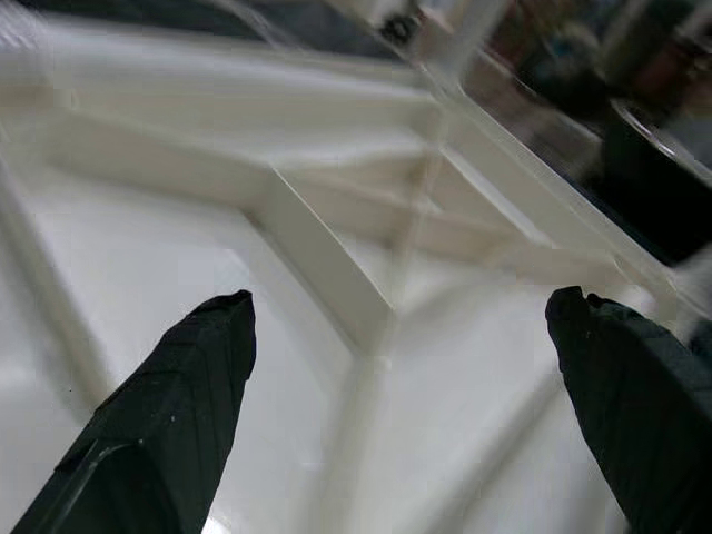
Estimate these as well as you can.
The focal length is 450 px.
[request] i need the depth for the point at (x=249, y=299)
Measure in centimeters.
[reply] 9.8cm
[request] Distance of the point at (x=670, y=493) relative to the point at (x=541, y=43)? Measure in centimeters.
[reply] 100.3cm
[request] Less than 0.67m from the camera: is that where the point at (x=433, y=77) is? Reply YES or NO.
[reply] YES
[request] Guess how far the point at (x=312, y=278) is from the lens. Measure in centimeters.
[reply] 19.4cm
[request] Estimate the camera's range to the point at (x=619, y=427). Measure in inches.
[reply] 3.0in
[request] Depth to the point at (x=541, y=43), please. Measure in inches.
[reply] 35.2in
